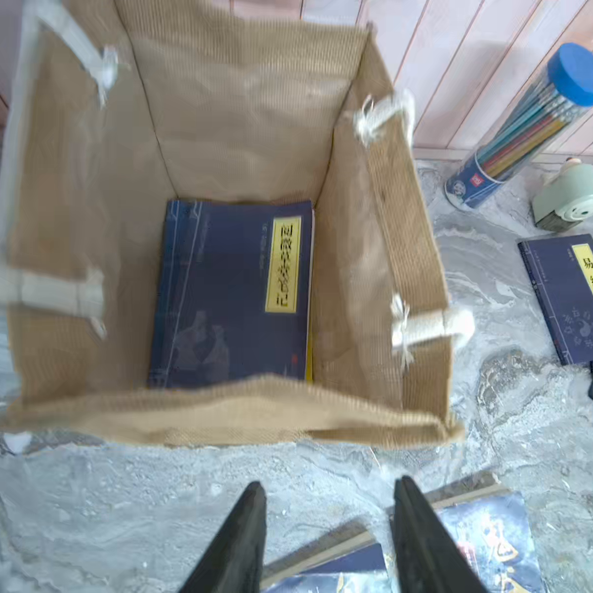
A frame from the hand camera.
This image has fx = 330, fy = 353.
How far laterally do the gripper fingers have to travel to be aligned with the navy book @ x=231, y=316? left: 9.5 cm
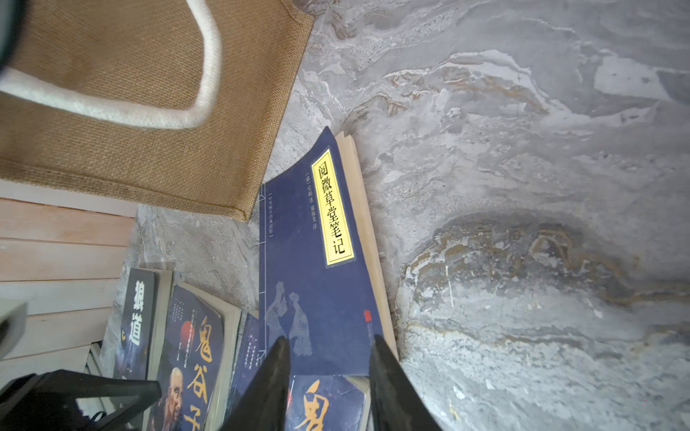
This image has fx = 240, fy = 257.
How far laterally do the gripper fingers have to travel to be aligned with the cover @ x=192, y=344? left: 17.8 cm
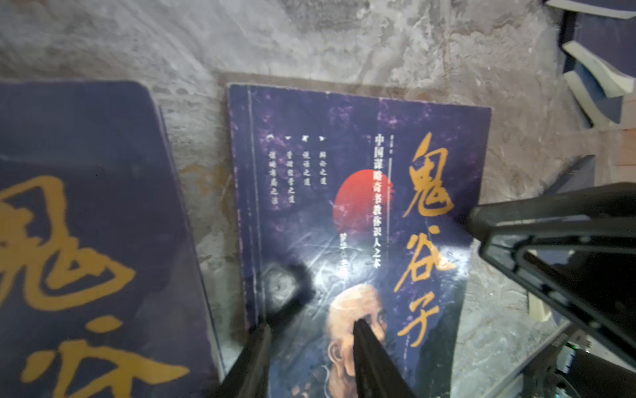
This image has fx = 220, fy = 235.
How far laterally do the gripper fingers have to travel to be aligned with the cover @ x=358, y=173? right: 2.3 cm
